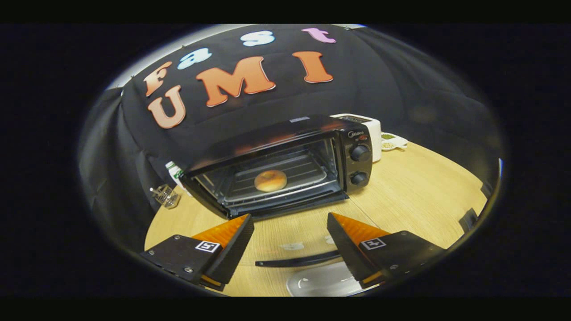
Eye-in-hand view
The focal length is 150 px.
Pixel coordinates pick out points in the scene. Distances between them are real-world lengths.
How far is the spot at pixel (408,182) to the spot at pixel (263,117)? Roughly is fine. The distance from the spot at pixel (408,182) to the spot at pixel (263,117) is 77 cm.
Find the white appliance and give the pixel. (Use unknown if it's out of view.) (372,133)
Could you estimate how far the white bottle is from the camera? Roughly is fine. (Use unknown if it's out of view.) Measured from the camera, the white bottle is 44 cm away.
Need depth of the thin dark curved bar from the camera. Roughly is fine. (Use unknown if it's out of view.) Relative to the camera, the thin dark curved bar sits at a depth of 21 cm.
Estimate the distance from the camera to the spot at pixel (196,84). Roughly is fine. From the viewpoint of this photo, the spot at pixel (196,84) is 59 cm away.
